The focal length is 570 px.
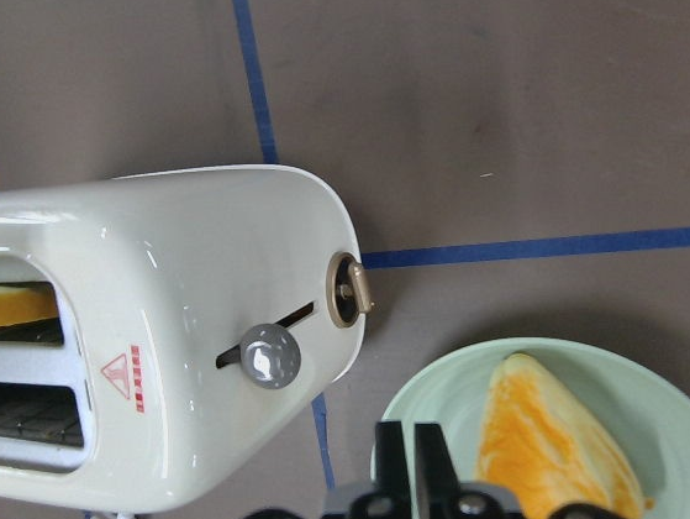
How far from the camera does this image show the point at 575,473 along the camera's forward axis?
0.934 ft

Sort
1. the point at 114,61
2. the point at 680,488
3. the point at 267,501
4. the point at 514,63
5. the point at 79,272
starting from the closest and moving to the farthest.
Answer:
the point at 79,272 < the point at 514,63 < the point at 680,488 < the point at 114,61 < the point at 267,501

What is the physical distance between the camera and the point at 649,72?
0.261 m

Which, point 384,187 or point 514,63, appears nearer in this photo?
point 514,63

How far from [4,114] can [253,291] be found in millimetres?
306

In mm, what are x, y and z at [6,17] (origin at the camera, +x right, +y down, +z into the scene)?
(-232, -166, 396)

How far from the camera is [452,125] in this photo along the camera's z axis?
0.994 ft

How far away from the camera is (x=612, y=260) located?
29.1cm

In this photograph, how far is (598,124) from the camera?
0.906ft

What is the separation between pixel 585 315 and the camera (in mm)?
304

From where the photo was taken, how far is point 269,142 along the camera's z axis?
34.6 cm

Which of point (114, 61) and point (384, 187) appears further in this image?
point (114, 61)

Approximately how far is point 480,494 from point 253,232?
15.5 centimetres

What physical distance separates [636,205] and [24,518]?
596 millimetres

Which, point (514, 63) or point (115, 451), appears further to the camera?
point (514, 63)

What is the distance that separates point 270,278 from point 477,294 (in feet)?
0.441

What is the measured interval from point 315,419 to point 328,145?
0.185 metres

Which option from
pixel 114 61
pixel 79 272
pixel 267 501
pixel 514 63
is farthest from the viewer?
pixel 267 501

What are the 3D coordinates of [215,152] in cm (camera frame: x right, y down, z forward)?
(-8.2, -6.8, 36.3)

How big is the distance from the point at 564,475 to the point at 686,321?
0.100 m

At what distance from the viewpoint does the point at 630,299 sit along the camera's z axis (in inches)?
11.53

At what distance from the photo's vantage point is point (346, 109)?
32.3 centimetres

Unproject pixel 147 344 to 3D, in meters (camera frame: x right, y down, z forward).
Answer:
(-0.067, 0.029, 0.199)
